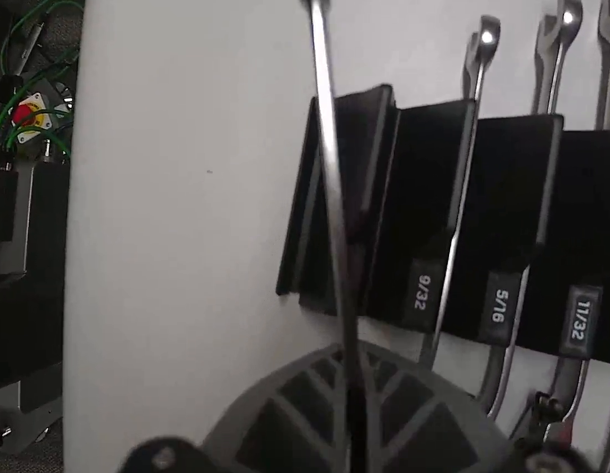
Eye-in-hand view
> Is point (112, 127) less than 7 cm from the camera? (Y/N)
N
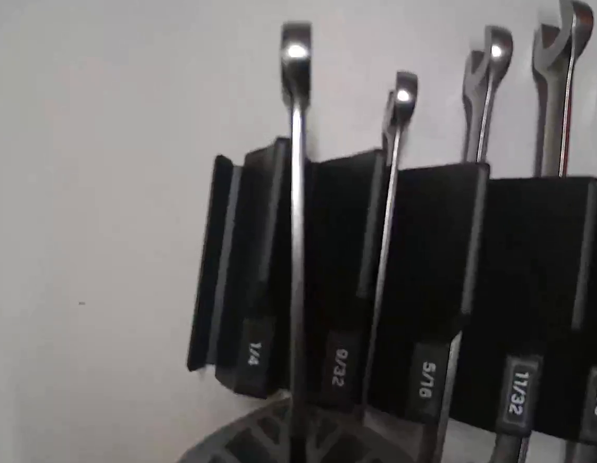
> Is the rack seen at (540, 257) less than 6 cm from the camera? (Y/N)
N
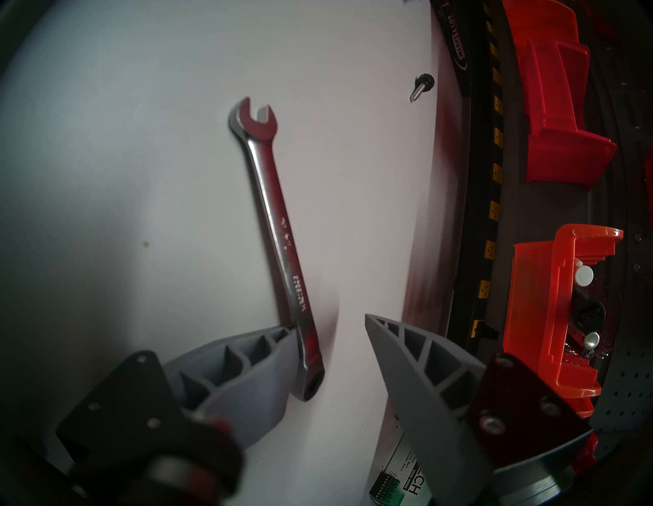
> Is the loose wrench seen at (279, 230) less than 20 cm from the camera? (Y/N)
Y
